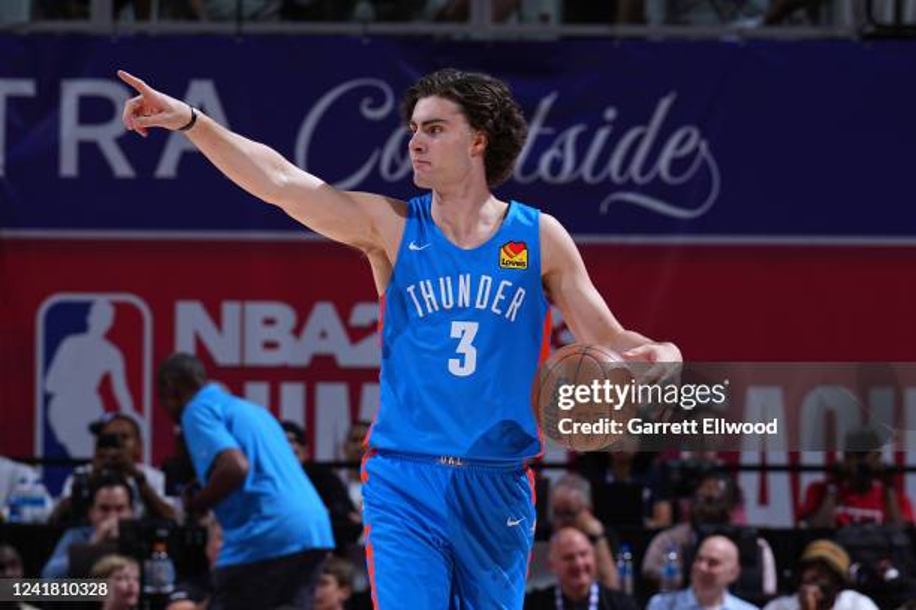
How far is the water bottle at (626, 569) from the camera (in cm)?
1703.7
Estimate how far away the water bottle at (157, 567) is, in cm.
1632.8
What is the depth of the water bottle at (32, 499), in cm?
1892.6
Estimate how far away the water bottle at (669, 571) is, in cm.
1691.4
